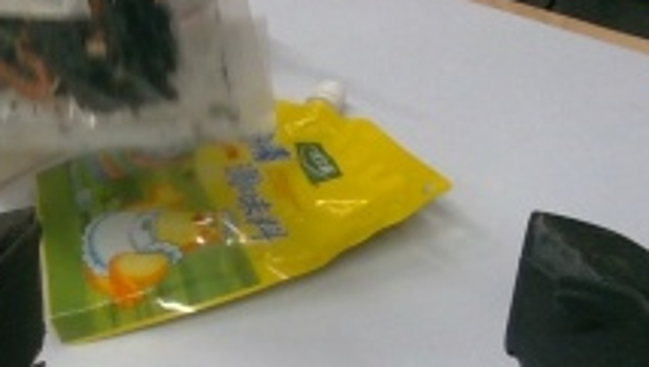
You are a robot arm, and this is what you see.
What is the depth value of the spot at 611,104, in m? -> Estimated at 0.433 m.
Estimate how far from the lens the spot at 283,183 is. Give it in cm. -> Approximately 35.6 cm.
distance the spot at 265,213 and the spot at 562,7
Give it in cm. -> About 169.8 cm.
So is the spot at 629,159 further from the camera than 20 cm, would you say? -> yes
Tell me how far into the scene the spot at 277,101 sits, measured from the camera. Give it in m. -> Close to 0.423 m.
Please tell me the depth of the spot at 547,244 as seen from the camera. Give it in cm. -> 8.9 cm, roughly.
